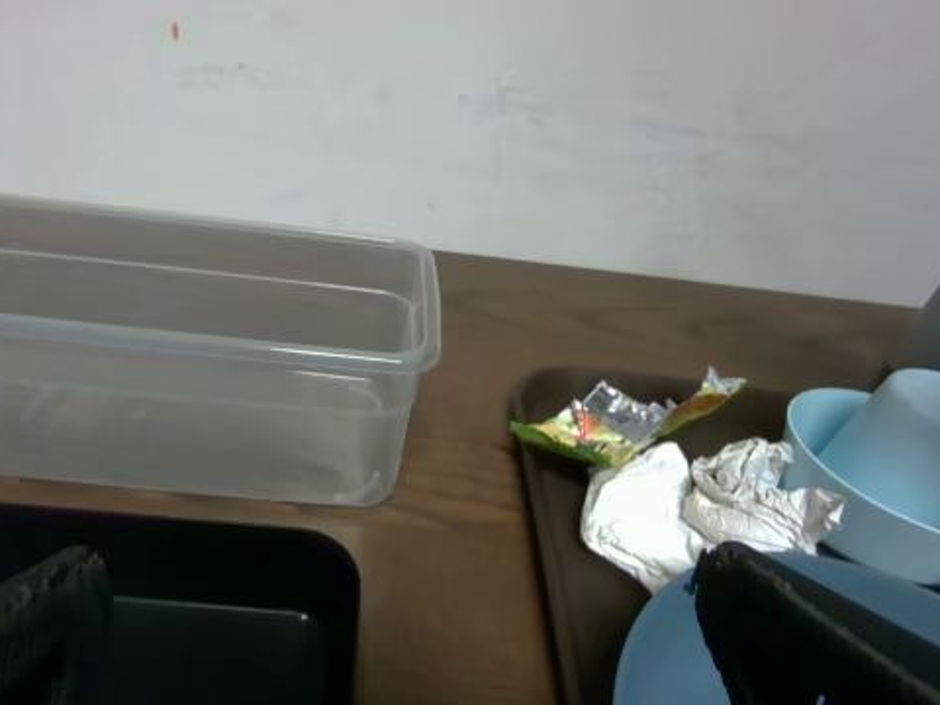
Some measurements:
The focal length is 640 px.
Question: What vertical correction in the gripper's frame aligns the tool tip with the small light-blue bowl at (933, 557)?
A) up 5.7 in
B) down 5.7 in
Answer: B

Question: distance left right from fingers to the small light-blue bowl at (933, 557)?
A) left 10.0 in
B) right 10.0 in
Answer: B

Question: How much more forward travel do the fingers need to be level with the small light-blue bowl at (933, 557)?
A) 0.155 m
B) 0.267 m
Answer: A

